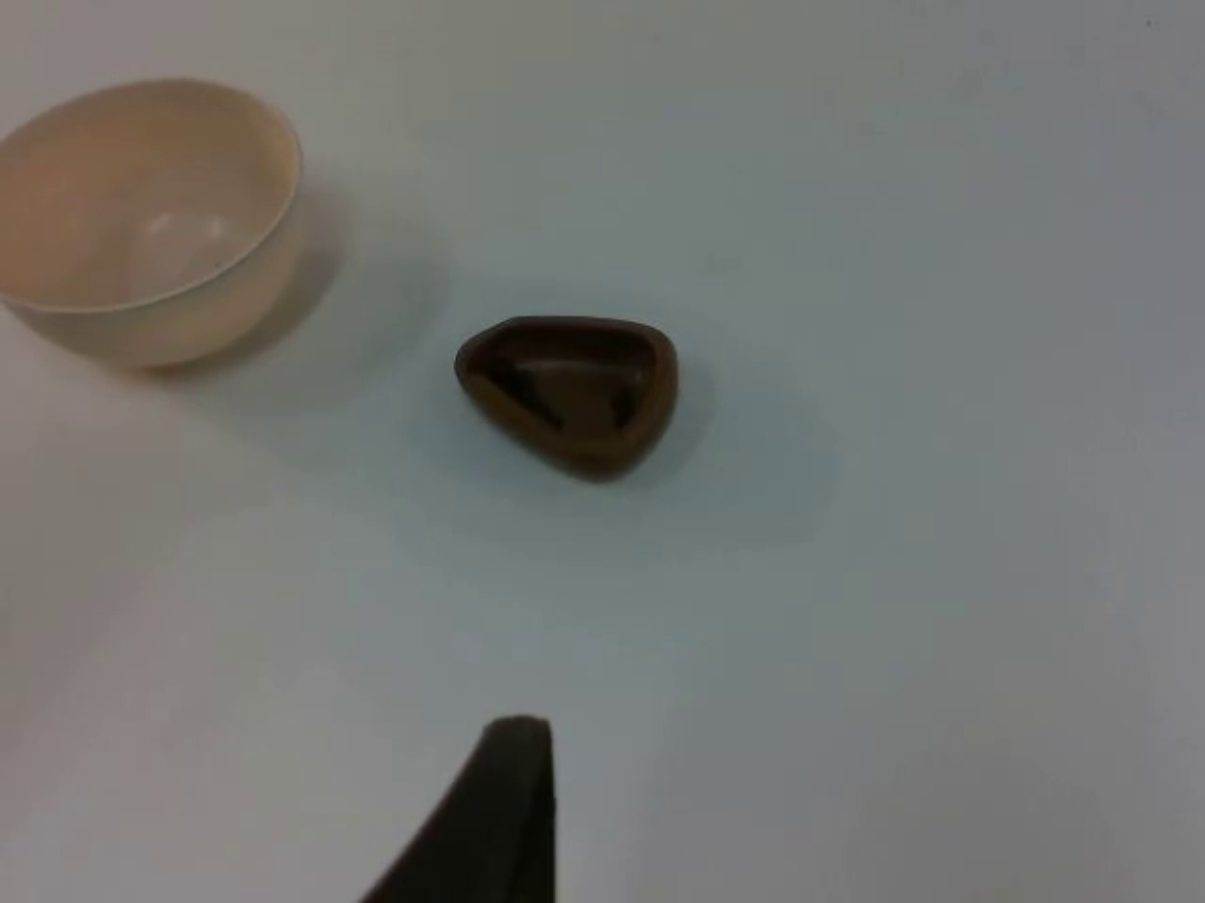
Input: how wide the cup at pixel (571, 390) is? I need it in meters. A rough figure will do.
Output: roughly 0.09 meters
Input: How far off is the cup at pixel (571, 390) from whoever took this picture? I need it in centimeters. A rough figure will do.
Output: roughly 49 centimeters
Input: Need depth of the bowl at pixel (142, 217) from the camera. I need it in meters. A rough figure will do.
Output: roughly 0.55 meters
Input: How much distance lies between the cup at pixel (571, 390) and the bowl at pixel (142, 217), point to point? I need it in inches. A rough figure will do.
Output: roughly 9 inches
